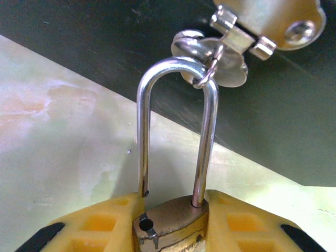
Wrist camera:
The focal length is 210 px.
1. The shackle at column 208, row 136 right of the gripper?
yes
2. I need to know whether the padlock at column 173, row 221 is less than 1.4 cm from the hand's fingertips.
no
